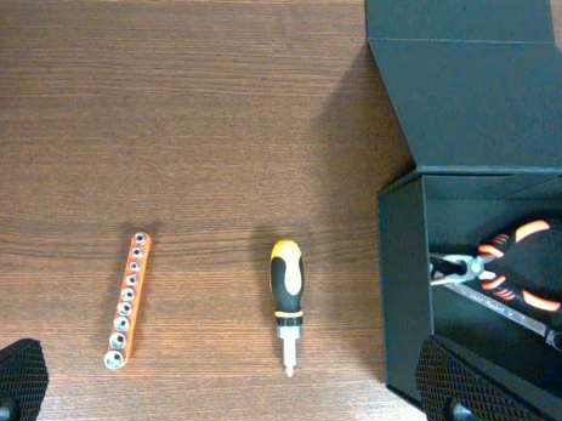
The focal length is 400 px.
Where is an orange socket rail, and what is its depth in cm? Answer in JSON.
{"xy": [131, 290], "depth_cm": 35.0}
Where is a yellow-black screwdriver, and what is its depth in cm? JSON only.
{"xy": [285, 255], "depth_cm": 34.5}
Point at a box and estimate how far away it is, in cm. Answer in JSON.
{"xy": [512, 127], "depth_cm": 33.6}
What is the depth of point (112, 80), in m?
0.399
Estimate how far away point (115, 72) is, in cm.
40.0
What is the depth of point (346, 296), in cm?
37.0
